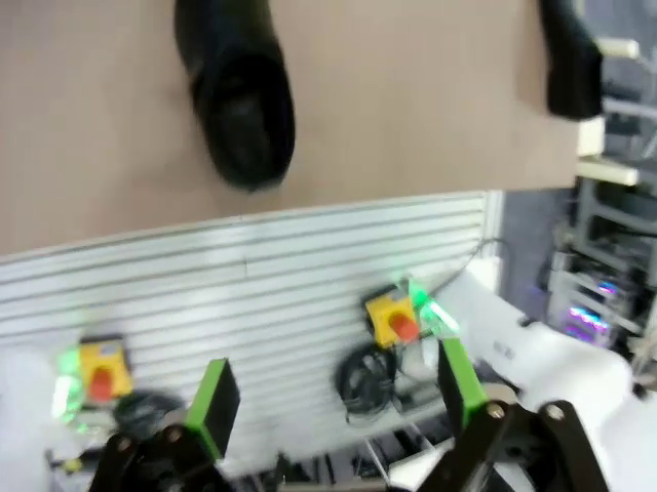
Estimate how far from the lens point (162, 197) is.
352mm
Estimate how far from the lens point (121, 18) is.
268mm
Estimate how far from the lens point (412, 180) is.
462mm
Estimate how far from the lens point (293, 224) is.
570mm
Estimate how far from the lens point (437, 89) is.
430mm
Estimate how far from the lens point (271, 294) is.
599mm
